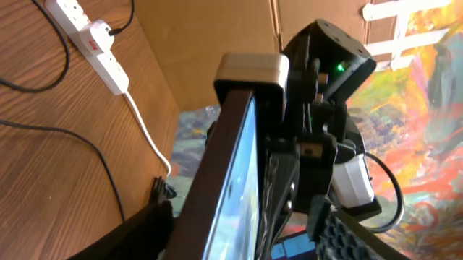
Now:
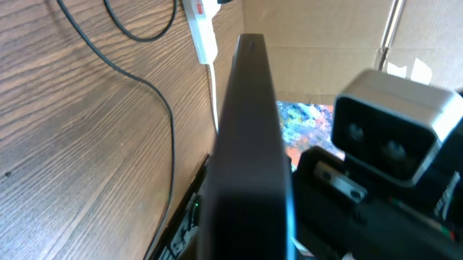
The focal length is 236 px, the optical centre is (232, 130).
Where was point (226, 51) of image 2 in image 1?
[140, 75]
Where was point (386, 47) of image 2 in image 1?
[278, 33]
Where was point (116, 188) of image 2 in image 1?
[59, 242]
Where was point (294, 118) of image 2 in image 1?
hidden
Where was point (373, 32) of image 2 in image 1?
[264, 24]
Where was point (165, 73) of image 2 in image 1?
[78, 115]
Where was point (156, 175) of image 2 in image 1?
[103, 216]
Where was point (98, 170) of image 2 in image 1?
[29, 232]
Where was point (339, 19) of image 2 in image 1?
[233, 20]
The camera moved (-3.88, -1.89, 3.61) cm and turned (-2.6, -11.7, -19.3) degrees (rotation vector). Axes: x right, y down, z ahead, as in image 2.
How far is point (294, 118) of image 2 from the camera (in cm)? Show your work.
Match in image 1: hidden, so can't triangulate
Depth by eye ≈ 98.8 cm
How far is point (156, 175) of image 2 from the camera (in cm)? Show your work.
Match in image 1: (103, 216)
Lens distortion: small
Without the rotation = (103, 216) rotated by (2.6, 11.7, 19.3) degrees = (144, 162)
Shift in y = 162 − 175 = -13 px
Pixels from centre = 162 − 130 = 32 px
Depth = (focal length × move down − pixels from centre × move ahead) ÷ shift = (236 × (-1.89) − 32 × 3.61) ÷ (-13) = (-446.04 − 115.52) ÷ (-13) = -561.56 ÷ (-13) = 43.2 cm
